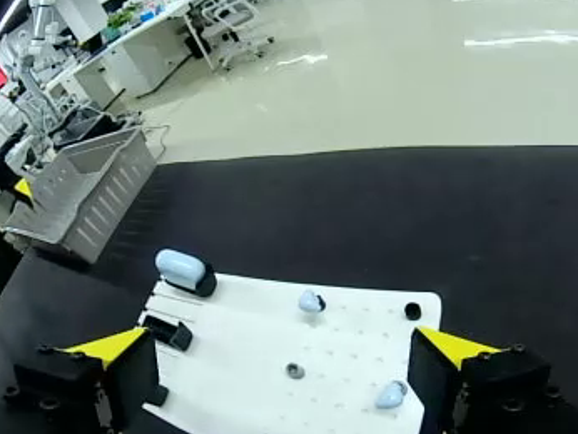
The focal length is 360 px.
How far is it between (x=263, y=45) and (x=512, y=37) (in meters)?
2.30

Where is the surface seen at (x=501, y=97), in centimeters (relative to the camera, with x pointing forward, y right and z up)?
(149.8, 108.7, 60.9)

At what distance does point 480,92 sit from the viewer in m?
1.58

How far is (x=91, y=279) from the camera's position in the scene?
453 millimetres

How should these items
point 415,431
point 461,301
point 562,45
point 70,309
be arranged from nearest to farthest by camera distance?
point 415,431, point 461,301, point 70,309, point 562,45

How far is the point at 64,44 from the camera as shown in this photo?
238.3cm

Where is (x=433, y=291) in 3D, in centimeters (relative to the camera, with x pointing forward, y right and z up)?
(26.3, 11.6, -6.0)

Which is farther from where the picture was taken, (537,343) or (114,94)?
(114,94)

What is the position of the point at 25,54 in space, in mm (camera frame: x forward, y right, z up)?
(1990, -2084, 1272)

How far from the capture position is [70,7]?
4807 millimetres

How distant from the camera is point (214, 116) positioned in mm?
2540

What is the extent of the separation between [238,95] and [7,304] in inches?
93.91

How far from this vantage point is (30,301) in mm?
489

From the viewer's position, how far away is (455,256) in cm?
27.5

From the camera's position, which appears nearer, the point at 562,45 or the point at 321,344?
the point at 321,344

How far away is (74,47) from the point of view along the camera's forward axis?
8.695 ft

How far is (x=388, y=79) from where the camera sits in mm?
1978

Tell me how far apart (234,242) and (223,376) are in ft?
0.50

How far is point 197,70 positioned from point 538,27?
3.29 meters

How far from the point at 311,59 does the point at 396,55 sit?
720mm

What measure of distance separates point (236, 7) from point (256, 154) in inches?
83.88

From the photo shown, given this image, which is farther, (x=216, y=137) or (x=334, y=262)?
(x=216, y=137)

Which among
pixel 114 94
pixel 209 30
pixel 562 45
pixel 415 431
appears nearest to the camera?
pixel 415 431
